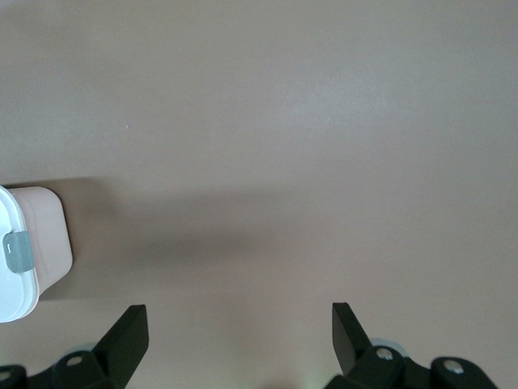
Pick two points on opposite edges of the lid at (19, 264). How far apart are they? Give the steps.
True size ≈ 18.6 cm
Endpoints: (19, 208), (19, 318)
Apparent size = 318 - 208 = 110 px
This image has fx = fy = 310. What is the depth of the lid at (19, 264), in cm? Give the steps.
Distance = focal length × true size / apparent size = 310 × 18.6 / 110 = 52.4 cm
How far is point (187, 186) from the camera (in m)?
0.614
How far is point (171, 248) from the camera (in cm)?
63.8
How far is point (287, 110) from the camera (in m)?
0.575
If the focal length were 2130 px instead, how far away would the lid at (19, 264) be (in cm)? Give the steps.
Distance = focal length × true size / apparent size = 2130 × 18.6 / 110 = 360.2 cm
